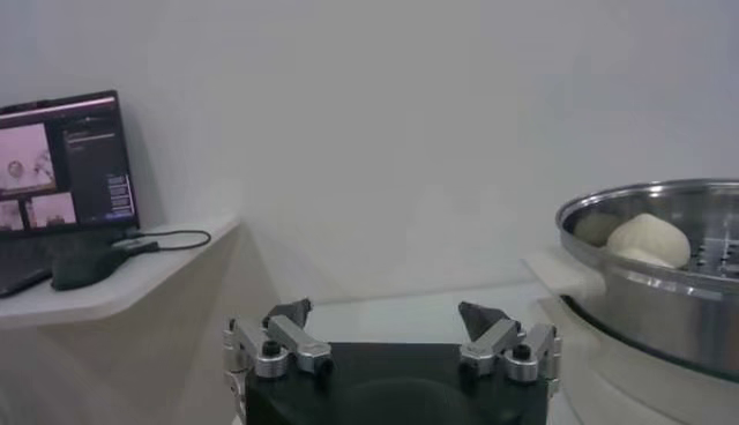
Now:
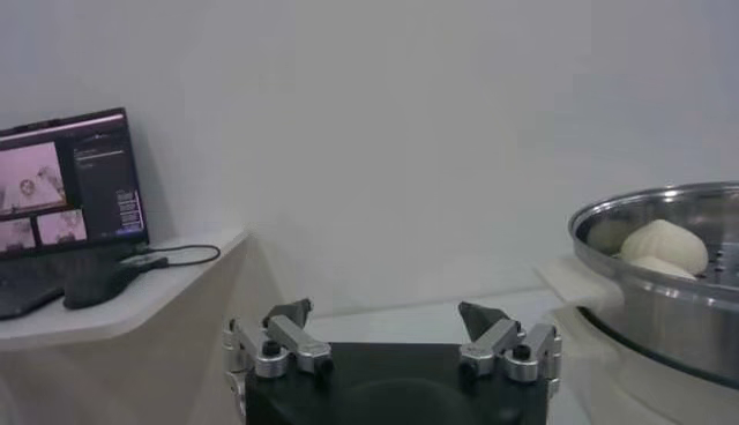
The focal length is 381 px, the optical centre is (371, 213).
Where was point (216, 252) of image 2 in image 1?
[207, 237]
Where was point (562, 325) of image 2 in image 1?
[548, 314]
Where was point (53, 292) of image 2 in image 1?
[41, 274]
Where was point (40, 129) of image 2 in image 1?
[29, 110]
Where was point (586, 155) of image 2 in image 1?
[577, 150]
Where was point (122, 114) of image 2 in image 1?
[114, 97]
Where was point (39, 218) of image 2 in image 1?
[27, 201]
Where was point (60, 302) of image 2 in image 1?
[48, 283]
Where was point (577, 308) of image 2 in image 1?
[561, 297]
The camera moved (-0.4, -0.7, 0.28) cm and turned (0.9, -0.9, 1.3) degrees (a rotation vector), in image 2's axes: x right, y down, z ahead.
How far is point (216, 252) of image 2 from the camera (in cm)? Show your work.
Same point in image 1: (207, 237)
Lens distortion: small
Without the rotation = (207, 237) rotated by (-0.9, 0.9, -1.3) degrees = (215, 246)
Shift in y = 246 - 252 = -6 px, too small to triangulate
Depth by eye ≈ 58.4 cm
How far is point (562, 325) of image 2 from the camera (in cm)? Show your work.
Same point in image 1: (548, 314)
Lens distortion: small
Without the rotation = (548, 314) rotated by (-0.9, 0.9, -1.3) degrees = (558, 317)
Shift in y = 317 - 325 = -8 px, too small to triangulate
Depth by eye ≈ 38.9 cm
